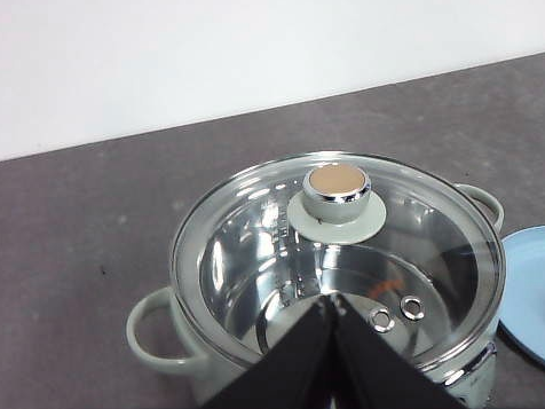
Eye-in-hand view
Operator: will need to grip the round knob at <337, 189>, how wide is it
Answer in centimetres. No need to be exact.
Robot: 4 cm
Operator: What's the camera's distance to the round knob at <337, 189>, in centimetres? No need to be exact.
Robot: 34 cm
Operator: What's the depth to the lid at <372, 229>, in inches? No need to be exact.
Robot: 14 in
